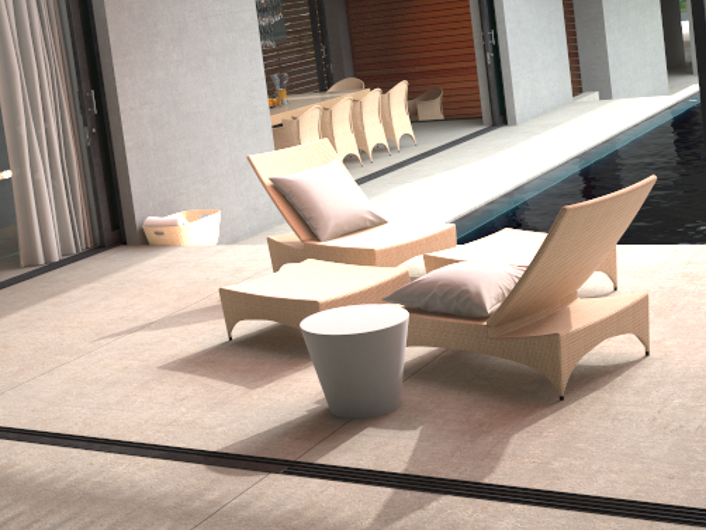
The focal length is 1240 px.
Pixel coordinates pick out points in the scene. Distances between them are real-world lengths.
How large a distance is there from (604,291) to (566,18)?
1460 cm

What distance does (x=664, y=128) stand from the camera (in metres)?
15.1

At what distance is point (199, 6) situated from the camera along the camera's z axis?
10.6m

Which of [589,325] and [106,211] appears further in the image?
[106,211]

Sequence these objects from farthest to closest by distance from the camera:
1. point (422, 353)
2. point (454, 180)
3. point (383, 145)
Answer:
point (383, 145)
point (454, 180)
point (422, 353)

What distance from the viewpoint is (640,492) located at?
444cm

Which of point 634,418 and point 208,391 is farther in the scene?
point 208,391

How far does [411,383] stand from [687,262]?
7.82 ft

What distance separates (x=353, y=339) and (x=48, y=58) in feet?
17.2

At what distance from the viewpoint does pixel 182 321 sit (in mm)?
7388

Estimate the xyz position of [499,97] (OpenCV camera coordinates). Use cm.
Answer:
(199, -228, 1708)

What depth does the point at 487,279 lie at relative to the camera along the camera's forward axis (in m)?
5.80

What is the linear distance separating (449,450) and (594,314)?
3.61ft

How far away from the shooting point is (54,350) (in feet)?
23.1

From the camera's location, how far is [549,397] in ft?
17.9

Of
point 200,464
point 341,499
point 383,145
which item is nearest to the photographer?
point 341,499

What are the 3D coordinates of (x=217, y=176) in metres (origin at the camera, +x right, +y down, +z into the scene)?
(-1.19, -0.77, 10.88)

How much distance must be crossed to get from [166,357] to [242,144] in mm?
4841

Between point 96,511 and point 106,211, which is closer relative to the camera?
point 96,511

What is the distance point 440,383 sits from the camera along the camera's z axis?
5783 mm

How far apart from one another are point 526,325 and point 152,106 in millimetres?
5167

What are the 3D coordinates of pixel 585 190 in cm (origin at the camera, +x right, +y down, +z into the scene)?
(212, -70, 1175)

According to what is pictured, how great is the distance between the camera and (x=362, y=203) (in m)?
8.08
